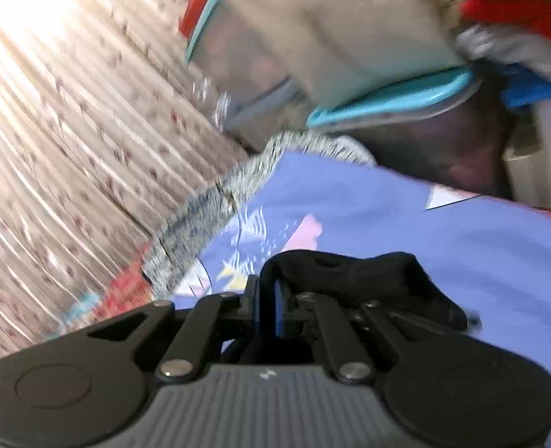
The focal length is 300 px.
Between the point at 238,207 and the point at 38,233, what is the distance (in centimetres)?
91.8

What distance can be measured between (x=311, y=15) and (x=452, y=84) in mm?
212

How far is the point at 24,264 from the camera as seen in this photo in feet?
2.925

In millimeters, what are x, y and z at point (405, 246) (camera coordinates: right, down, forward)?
(170, 31, 366)

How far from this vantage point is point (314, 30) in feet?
1.197

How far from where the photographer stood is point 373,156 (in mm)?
510

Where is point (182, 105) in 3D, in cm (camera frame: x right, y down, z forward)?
(-35.9, -45.6, 105.8)

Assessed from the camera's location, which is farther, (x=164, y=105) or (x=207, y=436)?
(x=164, y=105)

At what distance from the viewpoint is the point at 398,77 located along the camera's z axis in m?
0.373

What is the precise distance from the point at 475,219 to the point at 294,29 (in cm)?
37.6

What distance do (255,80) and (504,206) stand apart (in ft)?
2.297

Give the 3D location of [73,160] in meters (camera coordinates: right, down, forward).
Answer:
(-0.761, -0.232, 0.929)

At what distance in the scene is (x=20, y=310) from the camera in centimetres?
89.5

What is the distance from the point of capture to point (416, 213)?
381 mm

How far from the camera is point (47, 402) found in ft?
0.120

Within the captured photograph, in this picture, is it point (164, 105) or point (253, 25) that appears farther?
point (164, 105)

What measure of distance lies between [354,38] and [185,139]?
2.950 feet

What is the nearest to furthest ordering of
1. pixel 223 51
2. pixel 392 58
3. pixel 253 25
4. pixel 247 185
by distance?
pixel 392 58
pixel 253 25
pixel 247 185
pixel 223 51

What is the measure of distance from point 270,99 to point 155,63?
0.601m

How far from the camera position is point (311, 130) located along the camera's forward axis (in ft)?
1.962

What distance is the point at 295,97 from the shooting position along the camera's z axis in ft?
2.037

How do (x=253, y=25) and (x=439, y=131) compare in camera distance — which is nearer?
(x=439, y=131)

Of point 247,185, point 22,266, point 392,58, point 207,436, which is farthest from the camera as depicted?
point 22,266
